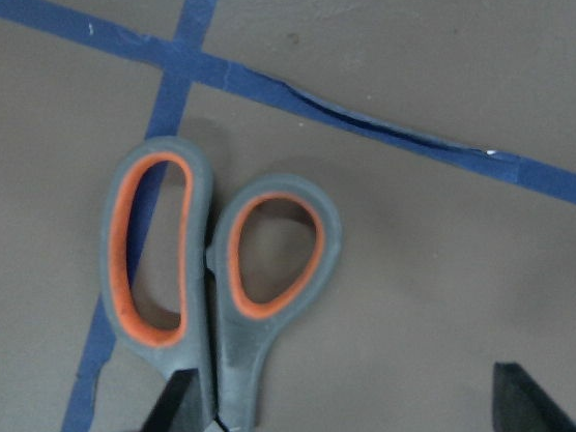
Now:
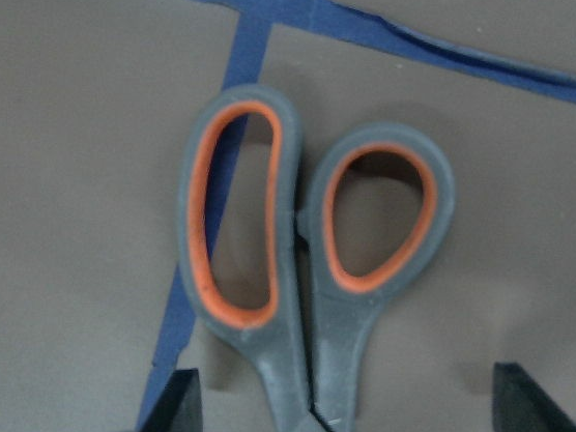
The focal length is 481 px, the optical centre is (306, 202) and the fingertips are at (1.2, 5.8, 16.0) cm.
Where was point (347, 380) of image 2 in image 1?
[246, 394]
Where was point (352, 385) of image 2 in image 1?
[250, 398]
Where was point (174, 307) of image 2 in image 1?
[98, 326]
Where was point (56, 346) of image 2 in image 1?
out of view
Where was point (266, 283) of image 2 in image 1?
[178, 308]
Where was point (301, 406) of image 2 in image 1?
[207, 415]
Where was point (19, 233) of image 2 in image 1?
out of view
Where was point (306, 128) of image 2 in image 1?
[217, 176]
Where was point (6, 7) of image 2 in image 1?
out of view
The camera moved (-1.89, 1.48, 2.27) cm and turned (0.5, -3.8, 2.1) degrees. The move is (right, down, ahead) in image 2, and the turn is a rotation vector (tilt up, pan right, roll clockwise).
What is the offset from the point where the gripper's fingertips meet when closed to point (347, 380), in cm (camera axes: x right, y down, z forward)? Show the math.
Match in image 1: (246, 394)
Lens distortion: small
With the camera's turn undone = (246, 394) rotated by (-0.5, 3.8, -2.1) degrees = (285, 399)
Disparity in x = 285 - 347 = -62 px
Pixels from centre = 285 - 306 = -21 px
Depth = (focal length × move right - pixels from centre × move ahead) / disparity = (481 × (-1.89) - (-21) × 2.27) / (-62) = (-909.09 - (-47.67)) / (-62) = -861.42 / (-62) = 13.9 cm
Right of the camera = (x - centre x) × depth / focal length = (347 - 306) × 13.9 / 481 = 1.2 cm
Down from the camera = (y - centre y) × depth / focal length = (380 - 202) × 13.9 / 481 = 5.1 cm
Offset = (right, down, depth) - fingertips = (1.2, 5.1, 13.9) - (1.2, 5.8, 16.0) = (0.0, -0.7, -2.1) cm
Between the fingers? yes
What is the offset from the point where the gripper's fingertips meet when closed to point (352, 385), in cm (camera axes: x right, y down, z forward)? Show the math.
Match in image 1: (250, 398)
Lens distortion: small
With the camera's turn undone = (250, 398) rotated by (-0.5, 3.8, -2.1) degrees = (289, 403)
Disparity in x = 289 - 352 = -63 px
Pixels from centre = 289 - 306 = -17 px
Depth = (focal length × move right - pixels from centre × move ahead) / disparity = (481 × (-1.89) - (-17) × 2.27) / (-63) = (-909.09 - (-38.59)) / (-63) = -870.5 / (-63) = 13.8 cm
Right of the camera = (x - centre x) × depth / focal length = (352 - 306) × 13.8 / 481 = 1.3 cm
Down from the camera = (y - centre y) × depth / focal length = (385 - 202) × 13.8 / 481 = 5.3 cm
Offset = (right, down, depth) - fingertips = (1.3, 5.3, 13.8) - (1.2, 5.8, 16.0) = (0.1, -0.5, -2.2) cm
Between the fingers? yes
